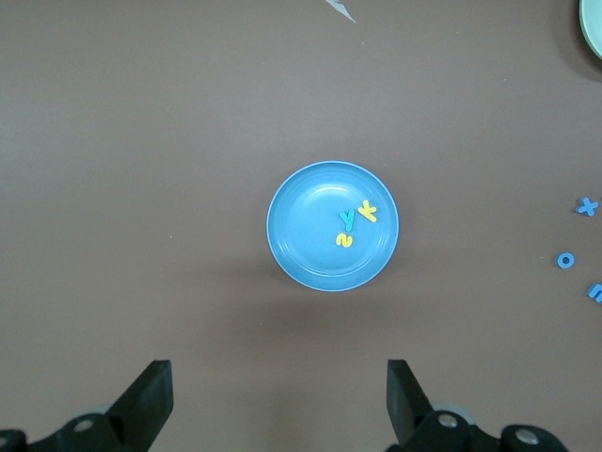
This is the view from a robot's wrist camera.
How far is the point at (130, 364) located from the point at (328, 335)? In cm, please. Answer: The distance of the point at (130, 364) from the point at (328, 335) is about 34.3 centimetres.
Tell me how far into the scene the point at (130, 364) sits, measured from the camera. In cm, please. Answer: The camera sees the point at (130, 364) at a depth of 61.9 centimetres.
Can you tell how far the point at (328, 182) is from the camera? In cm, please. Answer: The point at (328, 182) lies at roughly 55.3 centimetres from the camera.
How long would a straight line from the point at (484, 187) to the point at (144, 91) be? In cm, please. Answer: The real-world distance between the point at (484, 187) and the point at (144, 91) is approximately 54.2 centimetres.
